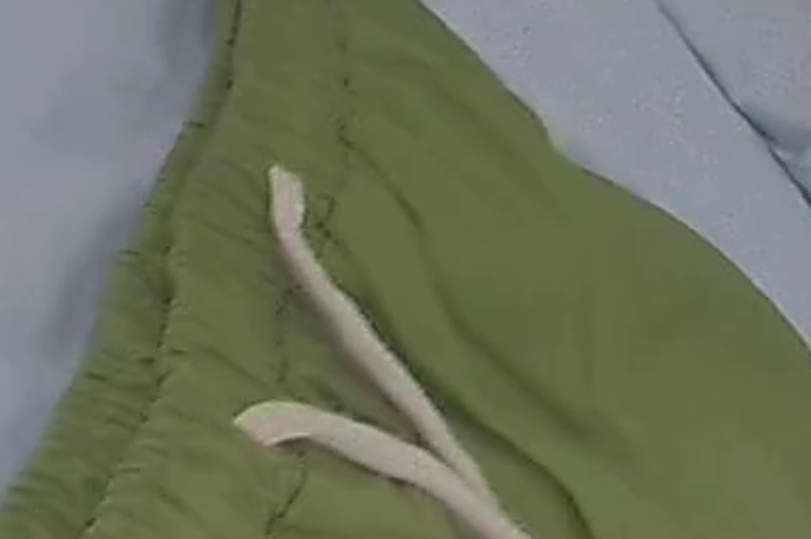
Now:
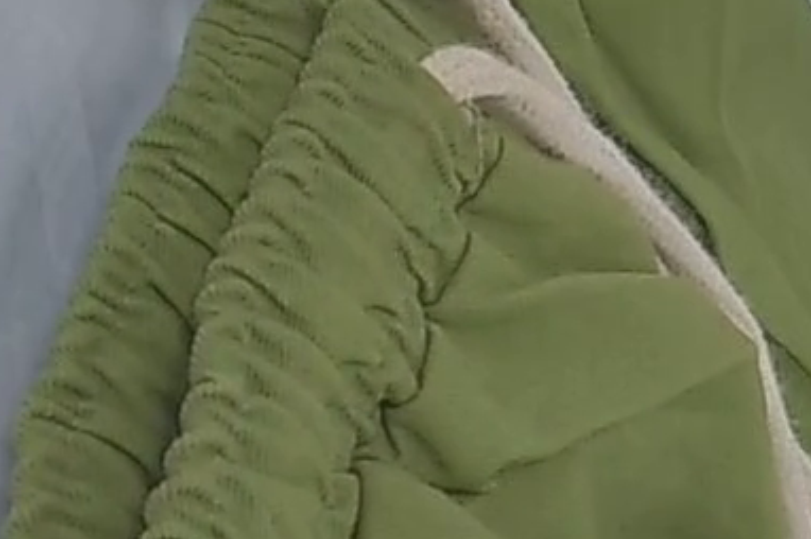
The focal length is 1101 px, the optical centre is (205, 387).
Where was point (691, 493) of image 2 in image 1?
out of view
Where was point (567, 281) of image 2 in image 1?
out of view
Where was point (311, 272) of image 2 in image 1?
out of view
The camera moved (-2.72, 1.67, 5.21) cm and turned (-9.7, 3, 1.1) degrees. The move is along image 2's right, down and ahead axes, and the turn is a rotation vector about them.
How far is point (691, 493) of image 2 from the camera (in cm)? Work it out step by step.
Same point in image 1: out of view, so can't triangulate
Estimated depth ≈ 16.2 cm
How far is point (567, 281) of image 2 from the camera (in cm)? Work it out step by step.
Same point in image 1: out of view, so can't triangulate
Estimated depth ≈ 14.4 cm
